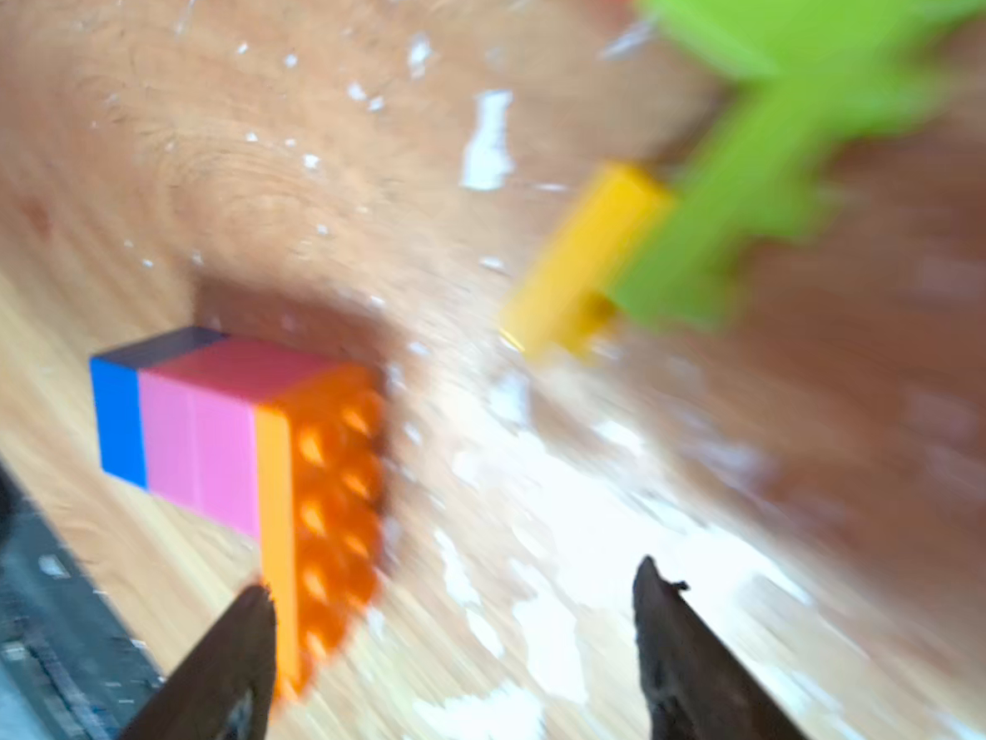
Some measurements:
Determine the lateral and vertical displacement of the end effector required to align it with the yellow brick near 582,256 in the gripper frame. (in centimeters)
1.9 centimeters right, then 5.4 centimeters up.
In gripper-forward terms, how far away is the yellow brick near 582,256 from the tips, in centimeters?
1.7 centimeters.
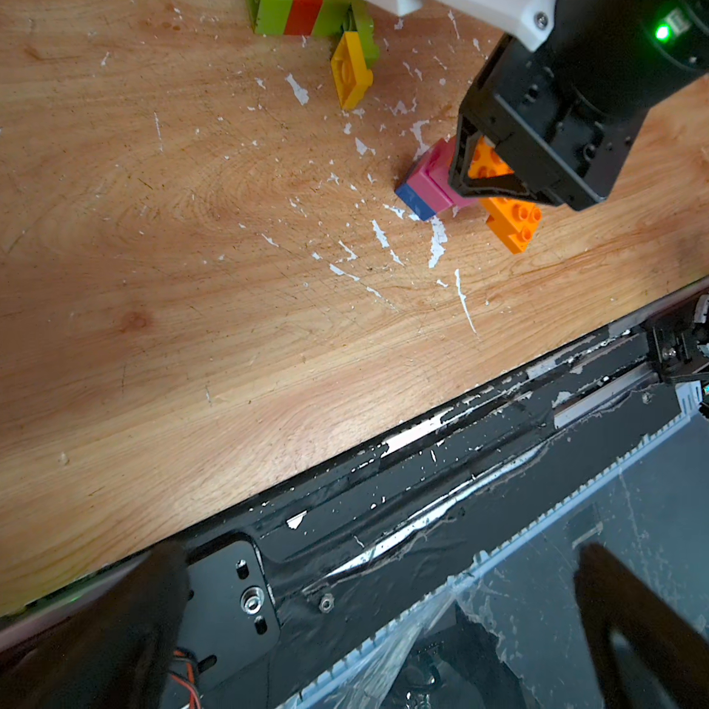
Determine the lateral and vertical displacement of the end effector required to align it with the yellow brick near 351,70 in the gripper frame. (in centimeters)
1.6 centimeters left, then 11.1 centimeters up.
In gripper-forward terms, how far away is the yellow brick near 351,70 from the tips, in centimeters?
24.2 centimeters.
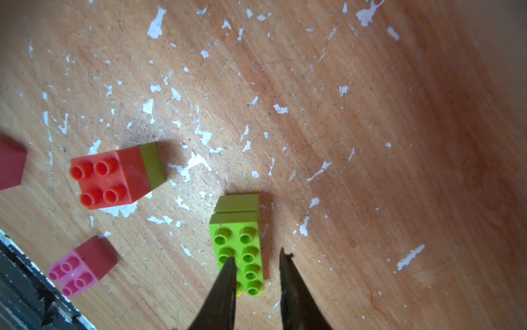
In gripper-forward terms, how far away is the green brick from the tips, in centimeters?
2.2 centimeters.
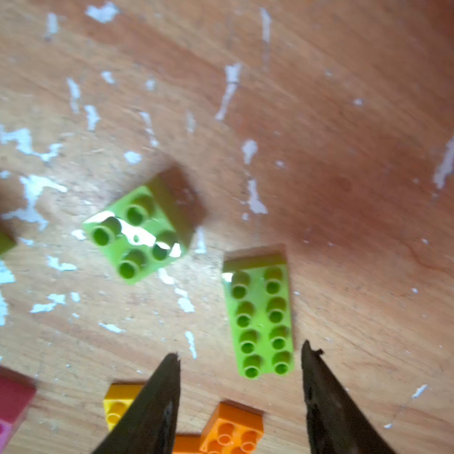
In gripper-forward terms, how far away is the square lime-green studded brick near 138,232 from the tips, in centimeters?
2.8 centimeters.
